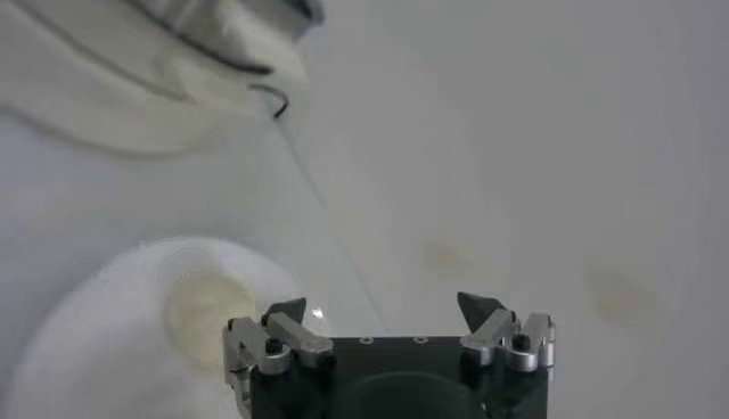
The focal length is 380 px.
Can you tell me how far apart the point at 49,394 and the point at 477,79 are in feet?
1.864

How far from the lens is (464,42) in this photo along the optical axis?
55.6 centimetres

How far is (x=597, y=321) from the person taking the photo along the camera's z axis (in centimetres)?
49.9

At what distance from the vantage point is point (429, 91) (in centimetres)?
57.6

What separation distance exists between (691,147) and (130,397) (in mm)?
631

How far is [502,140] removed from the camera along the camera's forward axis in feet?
1.762

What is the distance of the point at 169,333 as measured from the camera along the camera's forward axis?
0.305 m

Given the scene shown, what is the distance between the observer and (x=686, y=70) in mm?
453

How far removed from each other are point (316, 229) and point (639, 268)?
0.448 meters

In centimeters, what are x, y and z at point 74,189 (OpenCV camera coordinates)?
(-24.6, -2.3, 31.2)

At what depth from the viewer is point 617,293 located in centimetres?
48.8

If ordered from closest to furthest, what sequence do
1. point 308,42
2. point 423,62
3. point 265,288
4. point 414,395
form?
point 414,395 < point 265,288 < point 423,62 < point 308,42

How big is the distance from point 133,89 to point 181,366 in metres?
0.227

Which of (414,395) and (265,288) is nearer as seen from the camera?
(414,395)

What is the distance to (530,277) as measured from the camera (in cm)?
52.9

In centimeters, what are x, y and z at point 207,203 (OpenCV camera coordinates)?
(-18.3, -1.5, 42.8)

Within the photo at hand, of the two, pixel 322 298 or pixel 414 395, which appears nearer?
pixel 414 395

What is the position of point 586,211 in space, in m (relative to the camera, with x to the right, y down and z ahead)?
(0.293, -0.007, 0.499)

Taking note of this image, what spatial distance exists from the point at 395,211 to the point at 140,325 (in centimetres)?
39.5

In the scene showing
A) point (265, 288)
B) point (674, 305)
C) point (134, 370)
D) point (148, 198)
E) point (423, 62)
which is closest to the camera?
point (134, 370)

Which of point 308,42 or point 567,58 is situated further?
point 308,42

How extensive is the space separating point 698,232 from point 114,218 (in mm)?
640

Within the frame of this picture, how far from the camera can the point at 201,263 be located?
0.351 metres
